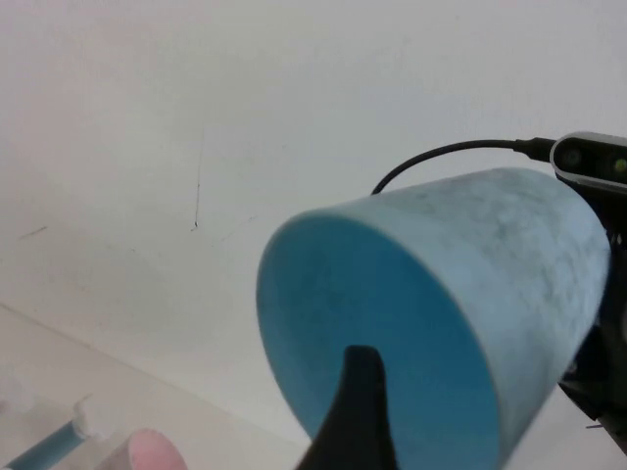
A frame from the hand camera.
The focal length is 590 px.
sensor-to-point at (185, 235) distance ... 62.5 centimetres
the point at (244, 18) camera range ... 50.6 centimetres
distance from the point at (519, 18) to the point at (176, 263) ... 41.4 centimetres
distance camera to the point at (569, 59) ... 55.7 centimetres
